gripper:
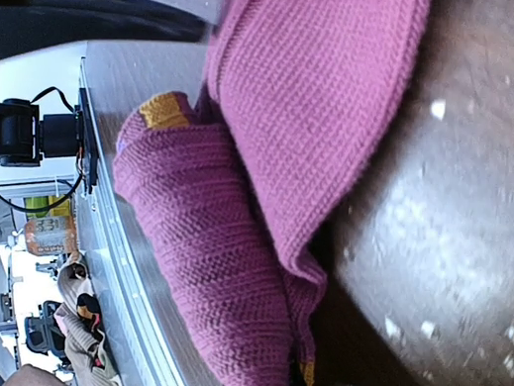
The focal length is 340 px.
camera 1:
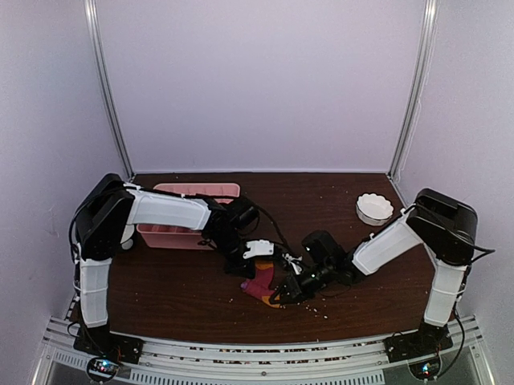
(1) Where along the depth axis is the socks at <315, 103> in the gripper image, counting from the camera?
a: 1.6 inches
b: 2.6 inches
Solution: b
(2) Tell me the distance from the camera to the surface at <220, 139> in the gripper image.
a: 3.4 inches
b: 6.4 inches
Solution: a
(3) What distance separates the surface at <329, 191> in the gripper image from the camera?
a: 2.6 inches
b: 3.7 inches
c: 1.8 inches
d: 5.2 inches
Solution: a
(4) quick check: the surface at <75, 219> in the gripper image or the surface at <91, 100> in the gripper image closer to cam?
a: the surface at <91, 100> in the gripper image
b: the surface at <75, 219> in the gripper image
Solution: a
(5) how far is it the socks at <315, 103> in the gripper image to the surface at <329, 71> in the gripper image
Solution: 0.3 inches
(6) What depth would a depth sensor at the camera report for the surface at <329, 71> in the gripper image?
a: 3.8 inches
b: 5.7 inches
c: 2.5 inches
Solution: c
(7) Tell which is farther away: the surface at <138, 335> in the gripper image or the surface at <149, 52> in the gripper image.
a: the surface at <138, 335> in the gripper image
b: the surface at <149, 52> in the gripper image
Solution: a
